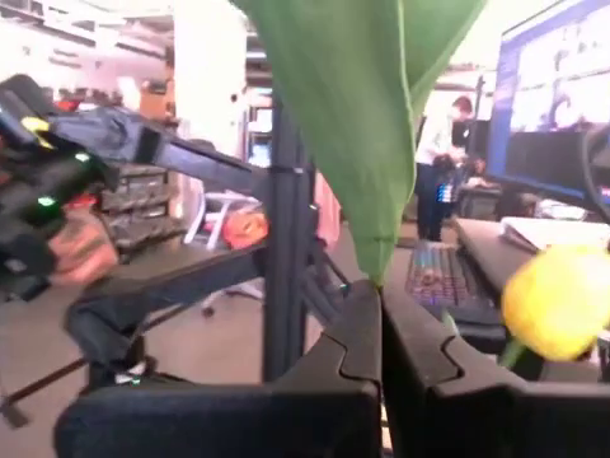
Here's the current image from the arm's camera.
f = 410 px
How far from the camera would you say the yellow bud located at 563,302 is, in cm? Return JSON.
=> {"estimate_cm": 14.2}
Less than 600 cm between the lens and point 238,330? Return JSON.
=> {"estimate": true}
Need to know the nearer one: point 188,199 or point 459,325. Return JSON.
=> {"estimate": "point 459,325"}
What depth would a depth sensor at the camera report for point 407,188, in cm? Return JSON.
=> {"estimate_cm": 10.1}
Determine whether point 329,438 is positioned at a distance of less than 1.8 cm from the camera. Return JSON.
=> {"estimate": false}
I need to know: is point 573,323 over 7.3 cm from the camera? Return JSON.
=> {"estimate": true}
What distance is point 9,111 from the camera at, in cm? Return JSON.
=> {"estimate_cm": 43.5}
